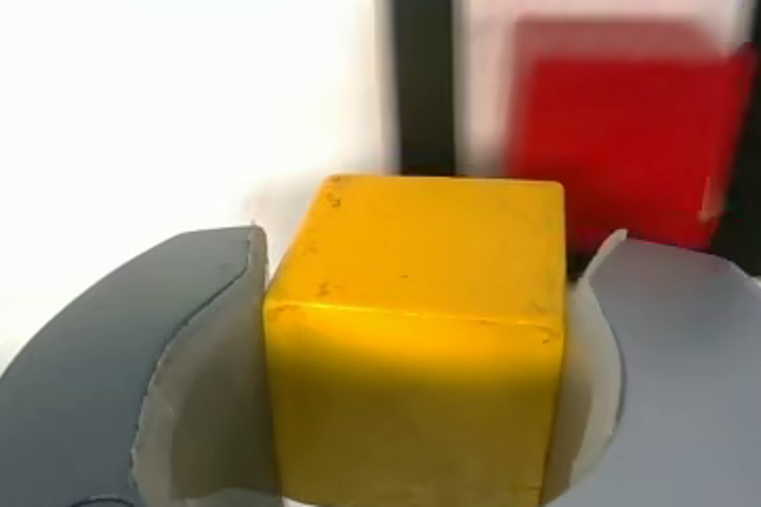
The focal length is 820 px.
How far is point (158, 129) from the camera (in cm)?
22.1
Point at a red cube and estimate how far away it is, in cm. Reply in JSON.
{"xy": [625, 106], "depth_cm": 15.7}
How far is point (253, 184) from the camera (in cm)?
22.4
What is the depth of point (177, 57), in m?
0.210
